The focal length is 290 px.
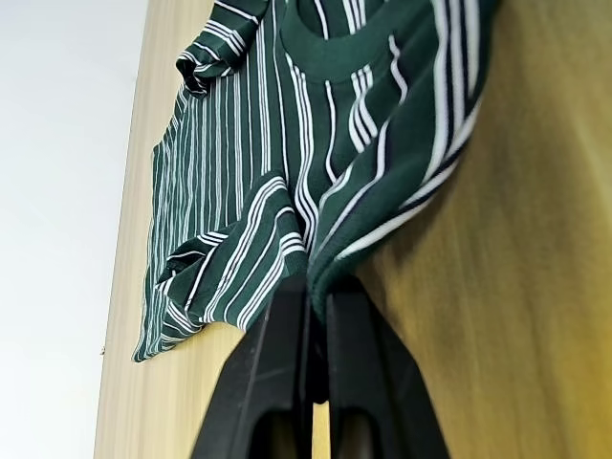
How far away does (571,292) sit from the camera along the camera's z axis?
0.068 metres

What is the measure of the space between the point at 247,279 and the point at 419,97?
0.378 feet

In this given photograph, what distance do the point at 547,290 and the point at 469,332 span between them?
0.90 inches

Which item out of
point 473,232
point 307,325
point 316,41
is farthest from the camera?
point 316,41

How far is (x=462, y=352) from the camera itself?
0.086 meters

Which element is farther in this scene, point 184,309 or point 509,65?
point 184,309

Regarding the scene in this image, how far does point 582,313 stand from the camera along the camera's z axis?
0.218 ft

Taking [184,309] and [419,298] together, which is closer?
[419,298]

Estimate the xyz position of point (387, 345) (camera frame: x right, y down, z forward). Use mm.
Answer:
(16, 21, 62)

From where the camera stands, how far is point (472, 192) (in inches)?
3.43

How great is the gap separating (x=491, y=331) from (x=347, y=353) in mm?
48

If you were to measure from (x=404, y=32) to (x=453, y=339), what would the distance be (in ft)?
0.322

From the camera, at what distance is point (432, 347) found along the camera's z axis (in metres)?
0.092

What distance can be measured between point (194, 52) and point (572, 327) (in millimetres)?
309

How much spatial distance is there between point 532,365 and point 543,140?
0.191 ft

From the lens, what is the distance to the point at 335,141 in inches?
4.61

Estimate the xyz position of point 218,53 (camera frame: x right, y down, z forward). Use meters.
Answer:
(-0.072, -0.154, 0.228)

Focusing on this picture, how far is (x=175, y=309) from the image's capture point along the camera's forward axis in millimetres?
223

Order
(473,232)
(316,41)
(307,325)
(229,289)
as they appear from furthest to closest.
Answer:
(229,289) > (316,41) > (473,232) > (307,325)

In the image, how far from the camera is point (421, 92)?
83mm

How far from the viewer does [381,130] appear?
8.9 centimetres

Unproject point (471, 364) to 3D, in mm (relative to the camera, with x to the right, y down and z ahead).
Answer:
(47, 33, 84)

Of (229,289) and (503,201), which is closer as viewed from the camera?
(503,201)
